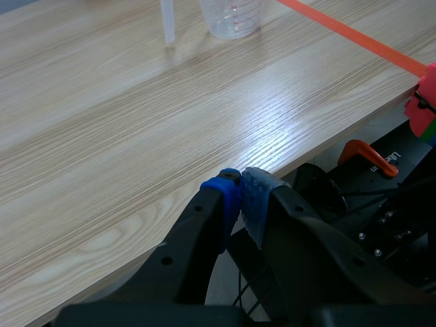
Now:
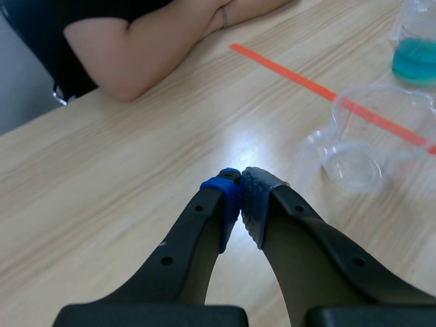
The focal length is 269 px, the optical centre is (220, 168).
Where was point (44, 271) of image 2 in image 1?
[0, 82]
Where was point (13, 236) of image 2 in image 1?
out of view
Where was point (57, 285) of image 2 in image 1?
[5, 88]
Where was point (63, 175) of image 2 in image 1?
[32, 36]
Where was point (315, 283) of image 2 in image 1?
on the gripper
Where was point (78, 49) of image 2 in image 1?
out of view
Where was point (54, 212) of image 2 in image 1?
[18, 54]
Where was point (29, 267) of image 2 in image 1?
out of view
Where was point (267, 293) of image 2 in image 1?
[128, 94]
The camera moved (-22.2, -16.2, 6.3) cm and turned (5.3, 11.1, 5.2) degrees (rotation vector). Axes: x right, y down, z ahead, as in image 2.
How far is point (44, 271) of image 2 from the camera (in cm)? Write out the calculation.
Match in image 1: (0, 82)
Lens distortion: small
With the camera's turn undone = (0, 82) rotated by (-5.3, -11.1, -5.2) degrees = (-105, 120)
Disparity in y = 120 - 271 = -151 px
Pixels from centre = 120 - 168 = -48 px
Depth = (focal length × move down - pixels from centre × move ahead) / disparity = (269 × (-16.2) - (-48) × 6.3) / (-151) = (-4357.8 - (-302.4)) / (-151) = -4055.4 / (-151) = 26.9 cm
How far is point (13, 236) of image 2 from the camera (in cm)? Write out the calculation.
Match in image 1: out of view, so can't triangulate
Estimated depth ≈ 28.5 cm
